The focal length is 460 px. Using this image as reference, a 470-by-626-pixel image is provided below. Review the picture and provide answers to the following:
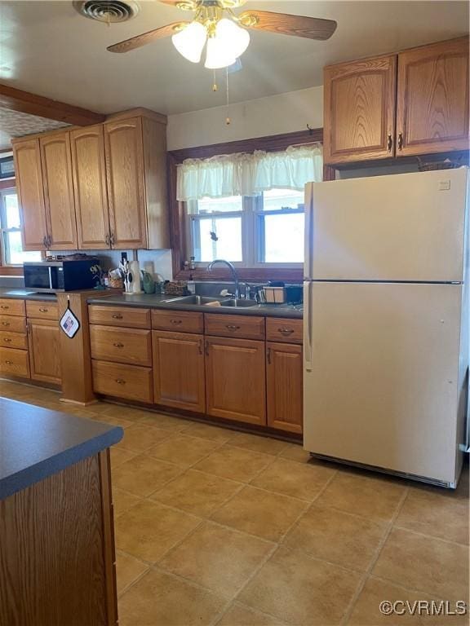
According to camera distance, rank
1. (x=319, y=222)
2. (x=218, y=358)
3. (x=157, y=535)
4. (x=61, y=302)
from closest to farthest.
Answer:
(x=157, y=535) → (x=319, y=222) → (x=218, y=358) → (x=61, y=302)

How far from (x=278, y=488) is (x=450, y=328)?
1.19 m

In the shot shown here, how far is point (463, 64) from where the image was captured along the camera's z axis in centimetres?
239

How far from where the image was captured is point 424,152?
2537mm

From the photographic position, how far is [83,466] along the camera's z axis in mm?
1041

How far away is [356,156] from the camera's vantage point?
2.71m

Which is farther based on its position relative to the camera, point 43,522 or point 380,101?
point 380,101

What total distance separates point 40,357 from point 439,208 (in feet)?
11.3

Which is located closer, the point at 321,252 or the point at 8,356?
the point at 321,252

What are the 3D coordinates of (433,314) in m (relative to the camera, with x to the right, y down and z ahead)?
(0.96, 0.01, 2.24)

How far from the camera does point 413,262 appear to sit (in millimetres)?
2250

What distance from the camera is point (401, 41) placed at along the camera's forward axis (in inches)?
97.2

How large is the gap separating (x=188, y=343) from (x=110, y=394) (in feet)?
3.13

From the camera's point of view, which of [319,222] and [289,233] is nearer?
[319,222]

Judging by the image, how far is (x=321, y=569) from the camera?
1.84 metres

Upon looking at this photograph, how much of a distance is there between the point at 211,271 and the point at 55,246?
5.28ft

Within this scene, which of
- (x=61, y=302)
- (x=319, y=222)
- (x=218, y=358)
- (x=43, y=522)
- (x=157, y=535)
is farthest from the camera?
(x=61, y=302)

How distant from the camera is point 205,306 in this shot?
3.17 meters

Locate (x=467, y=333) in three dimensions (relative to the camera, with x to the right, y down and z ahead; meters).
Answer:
(1.20, 0.11, 2.39)

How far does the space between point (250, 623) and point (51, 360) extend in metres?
3.06

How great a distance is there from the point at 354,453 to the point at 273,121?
2.37 meters

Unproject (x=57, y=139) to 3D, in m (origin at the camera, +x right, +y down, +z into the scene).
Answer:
(-1.58, -1.54, 4.14)

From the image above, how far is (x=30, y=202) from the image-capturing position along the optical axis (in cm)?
446
